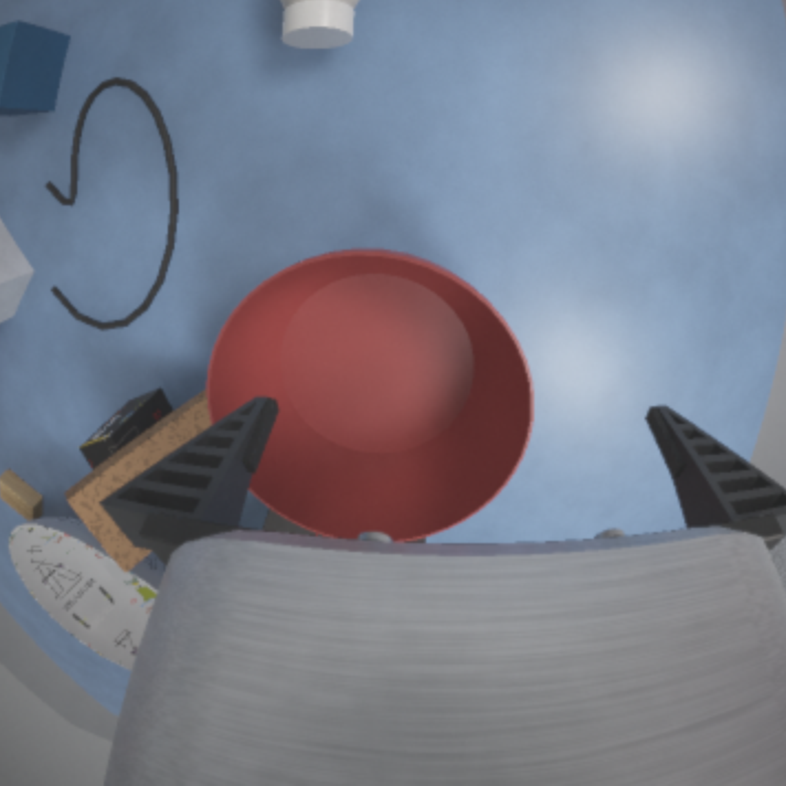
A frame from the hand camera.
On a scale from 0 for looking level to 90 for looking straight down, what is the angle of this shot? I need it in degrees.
approx. 63 degrees
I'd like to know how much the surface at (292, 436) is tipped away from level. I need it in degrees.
approx. 60 degrees
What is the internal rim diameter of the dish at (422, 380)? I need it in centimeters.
approx. 13.3 cm
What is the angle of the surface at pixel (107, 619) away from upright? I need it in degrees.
approx. 43 degrees
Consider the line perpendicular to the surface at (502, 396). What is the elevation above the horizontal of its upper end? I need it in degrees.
approx. 20 degrees
